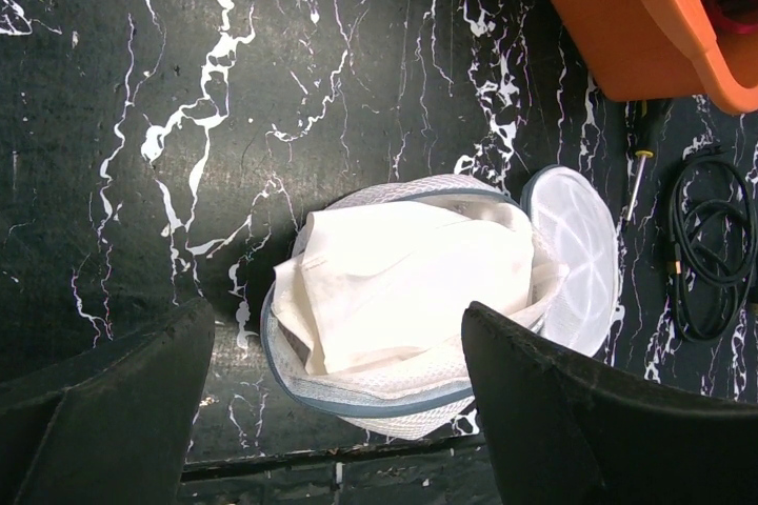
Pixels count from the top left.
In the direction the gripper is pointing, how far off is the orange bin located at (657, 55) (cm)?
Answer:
~24.1 cm.
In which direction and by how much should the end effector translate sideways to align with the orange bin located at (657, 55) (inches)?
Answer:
Right by 9.1 in.
